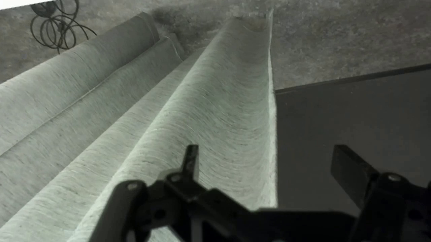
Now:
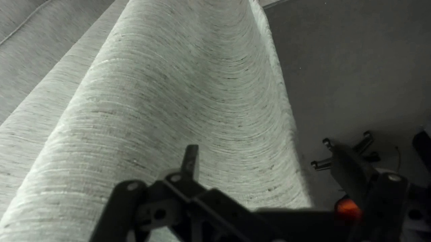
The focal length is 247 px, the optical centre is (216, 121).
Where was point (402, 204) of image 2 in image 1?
on the gripper
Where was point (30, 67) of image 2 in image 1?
[99, 113]
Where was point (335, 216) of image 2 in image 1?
on the gripper
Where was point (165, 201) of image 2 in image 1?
on the gripper
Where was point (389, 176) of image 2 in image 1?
on the gripper
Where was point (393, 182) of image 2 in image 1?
on the gripper
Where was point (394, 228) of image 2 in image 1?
on the gripper
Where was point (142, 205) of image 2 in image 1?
on the gripper
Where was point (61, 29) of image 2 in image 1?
[127, 86]
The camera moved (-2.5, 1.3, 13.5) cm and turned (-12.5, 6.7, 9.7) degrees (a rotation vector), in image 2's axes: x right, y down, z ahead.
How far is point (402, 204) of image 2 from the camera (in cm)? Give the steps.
Match in image 1: it moves with the camera, so can't triangulate
Depth by eye ≈ 9.0 cm
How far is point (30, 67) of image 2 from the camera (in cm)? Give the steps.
Match in image 1: (99, 113)
Lens distortion: small
Without the rotation = (99, 113) rotated by (12.5, -6.7, -9.7) degrees = (54, 80)
Parallax in x = 54 - 30 = 24 px
Pixels from centre = 54 - 216 = -162 px
Depth = (focal length · move right - pixels from centre · move ahead) / parallax = (247 · (-2.5) - (-162) · 13.5) / 24 = (-617.5 - (-2187)) / 24 = 1569.5 / 24 = 65.4 cm
